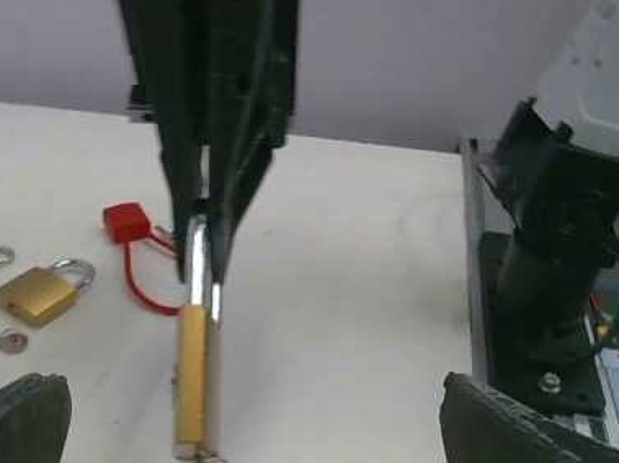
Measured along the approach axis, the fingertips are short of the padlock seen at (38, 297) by 21.7 cm.
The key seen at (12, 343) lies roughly 33.1 cm from the fingertips.
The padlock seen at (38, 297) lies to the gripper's left.
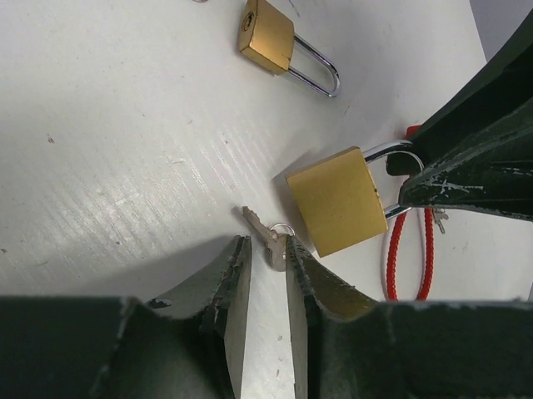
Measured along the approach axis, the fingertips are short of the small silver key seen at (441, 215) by 8.8 cm.
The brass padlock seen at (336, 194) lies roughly 4.3 cm from the fingertips.
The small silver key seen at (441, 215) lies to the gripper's right.
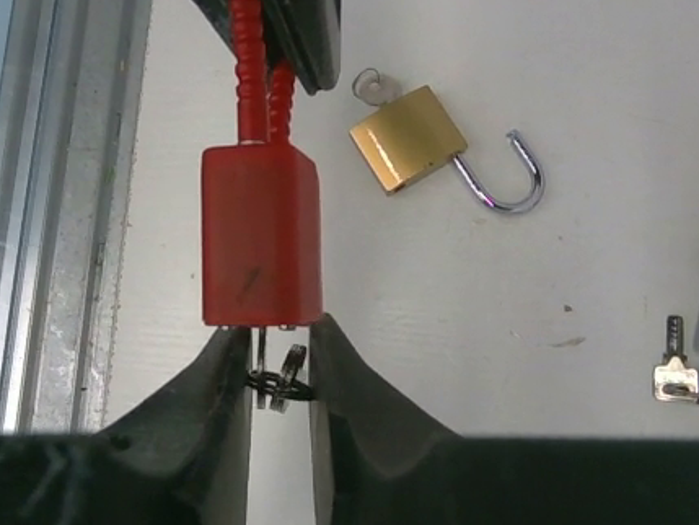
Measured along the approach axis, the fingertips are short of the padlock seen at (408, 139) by 16.7 cm.
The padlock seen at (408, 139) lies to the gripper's right.
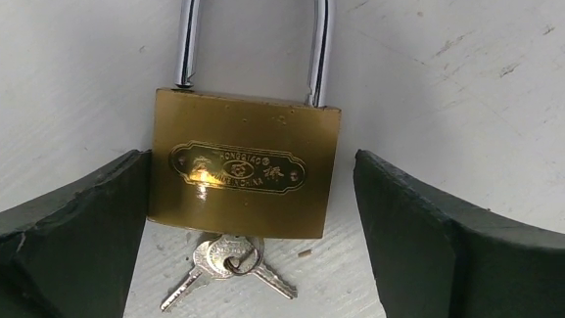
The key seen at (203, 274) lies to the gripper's left.
